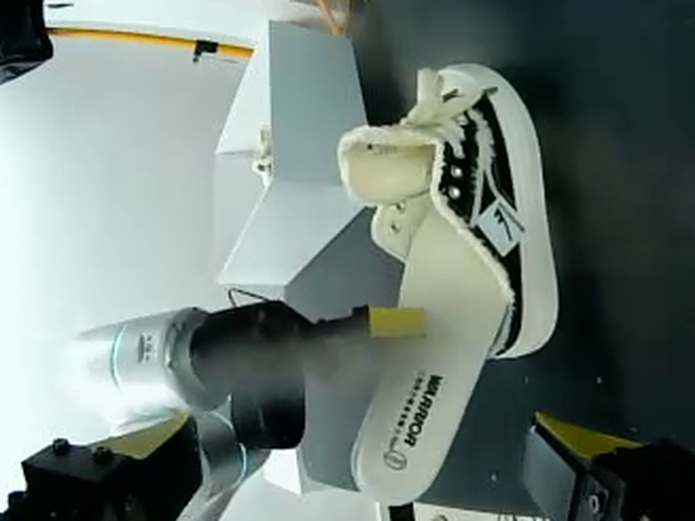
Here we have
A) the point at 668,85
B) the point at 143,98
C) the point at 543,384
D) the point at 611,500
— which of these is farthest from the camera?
the point at 143,98

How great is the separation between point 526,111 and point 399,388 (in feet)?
0.760

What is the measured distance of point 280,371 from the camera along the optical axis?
33.6 cm

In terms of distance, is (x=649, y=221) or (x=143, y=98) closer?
(x=649, y=221)

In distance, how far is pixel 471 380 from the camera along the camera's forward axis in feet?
0.903

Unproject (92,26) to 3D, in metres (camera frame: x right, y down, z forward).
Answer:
(-1.389, -1.263, 1.884)

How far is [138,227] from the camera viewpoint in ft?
5.377

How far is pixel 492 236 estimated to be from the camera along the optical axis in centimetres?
27.9

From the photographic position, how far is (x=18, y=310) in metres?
1.330

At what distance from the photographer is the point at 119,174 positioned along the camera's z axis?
165.7 centimetres

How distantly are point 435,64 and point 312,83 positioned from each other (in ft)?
0.629

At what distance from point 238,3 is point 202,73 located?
0.498 metres

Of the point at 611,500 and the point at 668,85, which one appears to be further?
the point at 668,85

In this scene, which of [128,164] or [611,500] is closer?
[611,500]

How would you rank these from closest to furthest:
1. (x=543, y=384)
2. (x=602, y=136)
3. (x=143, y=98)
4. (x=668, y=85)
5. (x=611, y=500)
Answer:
(x=611, y=500) < (x=668, y=85) < (x=602, y=136) < (x=543, y=384) < (x=143, y=98)

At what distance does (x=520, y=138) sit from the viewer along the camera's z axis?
0.309m

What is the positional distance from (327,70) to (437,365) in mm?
480

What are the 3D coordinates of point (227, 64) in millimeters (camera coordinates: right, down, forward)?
(-599, -969, 2013)

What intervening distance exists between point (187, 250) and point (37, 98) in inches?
41.31

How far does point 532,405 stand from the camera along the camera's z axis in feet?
1.066

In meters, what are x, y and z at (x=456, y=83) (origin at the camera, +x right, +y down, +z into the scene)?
(0.083, -0.137, 0.319)

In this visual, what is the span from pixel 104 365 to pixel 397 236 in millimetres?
298

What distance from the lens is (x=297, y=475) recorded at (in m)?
1.190
